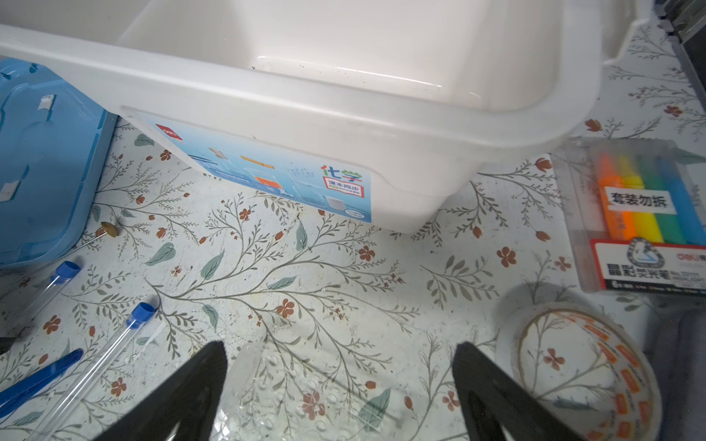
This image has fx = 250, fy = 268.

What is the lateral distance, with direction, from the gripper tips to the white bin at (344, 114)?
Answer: right 3 mm
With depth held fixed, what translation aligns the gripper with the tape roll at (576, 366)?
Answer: right 186 mm, down 98 mm
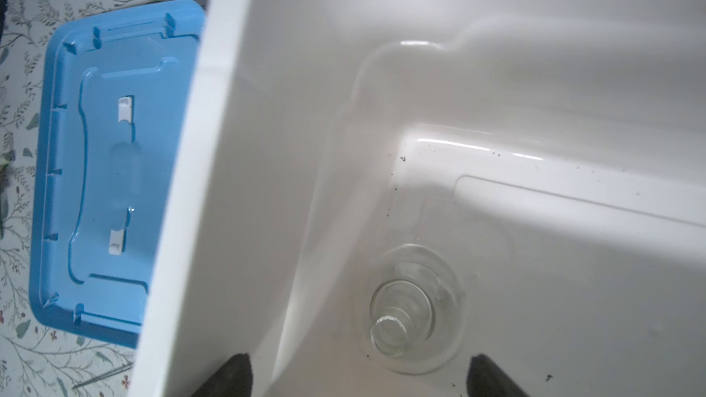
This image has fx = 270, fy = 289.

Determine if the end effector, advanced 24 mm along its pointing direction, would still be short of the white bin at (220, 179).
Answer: no
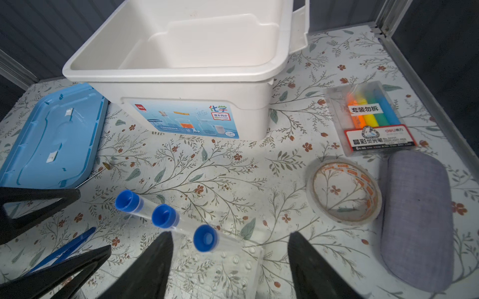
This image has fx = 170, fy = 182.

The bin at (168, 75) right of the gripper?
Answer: no
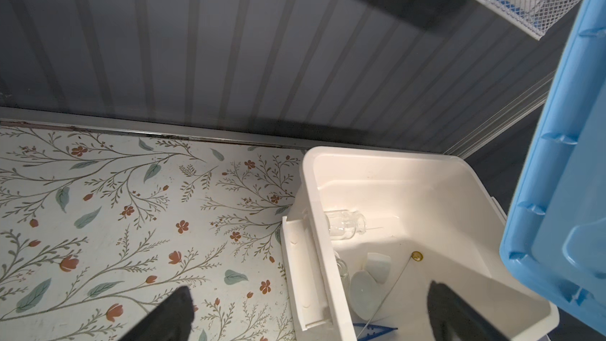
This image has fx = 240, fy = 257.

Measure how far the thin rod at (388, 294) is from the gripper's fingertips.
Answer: 383 mm
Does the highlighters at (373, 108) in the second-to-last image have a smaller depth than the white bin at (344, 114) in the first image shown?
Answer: no
